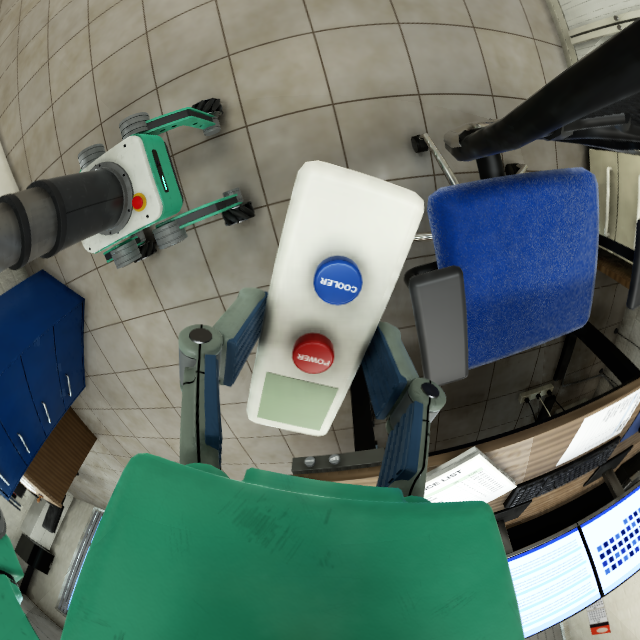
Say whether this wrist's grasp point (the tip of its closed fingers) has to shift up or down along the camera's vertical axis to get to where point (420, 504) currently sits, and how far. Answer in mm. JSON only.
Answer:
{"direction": "down", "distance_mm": 26}

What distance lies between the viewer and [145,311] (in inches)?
46.02

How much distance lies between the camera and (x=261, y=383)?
138mm

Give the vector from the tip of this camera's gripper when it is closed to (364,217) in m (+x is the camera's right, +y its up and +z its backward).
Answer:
(0.018, 0.045, 0.030)

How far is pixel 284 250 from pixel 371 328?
49 mm

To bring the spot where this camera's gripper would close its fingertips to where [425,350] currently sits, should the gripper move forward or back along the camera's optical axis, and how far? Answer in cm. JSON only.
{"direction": "forward", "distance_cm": 32.7}

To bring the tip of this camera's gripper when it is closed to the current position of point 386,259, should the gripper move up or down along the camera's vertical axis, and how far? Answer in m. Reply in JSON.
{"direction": "up", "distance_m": 0.031}

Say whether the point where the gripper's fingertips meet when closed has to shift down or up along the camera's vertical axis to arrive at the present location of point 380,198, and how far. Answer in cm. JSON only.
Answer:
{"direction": "up", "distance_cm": 5.1}

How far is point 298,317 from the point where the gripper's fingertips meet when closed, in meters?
0.01

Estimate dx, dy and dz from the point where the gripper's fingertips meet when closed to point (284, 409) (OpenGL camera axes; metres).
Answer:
(-0.017, -0.039, -0.019)

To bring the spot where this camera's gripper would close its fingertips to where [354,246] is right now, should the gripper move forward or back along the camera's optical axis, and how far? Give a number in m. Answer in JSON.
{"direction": "back", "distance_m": 0.024}

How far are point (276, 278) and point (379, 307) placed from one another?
4.3cm

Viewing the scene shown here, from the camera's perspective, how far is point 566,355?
1.20m

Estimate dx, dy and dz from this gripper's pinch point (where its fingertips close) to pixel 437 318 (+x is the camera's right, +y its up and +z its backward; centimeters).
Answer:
(18.5, 1.0, -29.3)

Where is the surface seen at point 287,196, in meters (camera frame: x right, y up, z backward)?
(-0.112, 0.427, -0.924)

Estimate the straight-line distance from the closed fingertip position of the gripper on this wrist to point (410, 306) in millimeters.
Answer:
1064

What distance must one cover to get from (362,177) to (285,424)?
0.13 metres

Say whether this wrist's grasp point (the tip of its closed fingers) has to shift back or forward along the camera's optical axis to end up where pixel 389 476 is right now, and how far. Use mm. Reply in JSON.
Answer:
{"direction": "back", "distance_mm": 54}

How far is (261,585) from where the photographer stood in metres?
0.03

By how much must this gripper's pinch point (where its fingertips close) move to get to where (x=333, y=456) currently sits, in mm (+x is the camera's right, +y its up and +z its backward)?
(28, -261, -394)
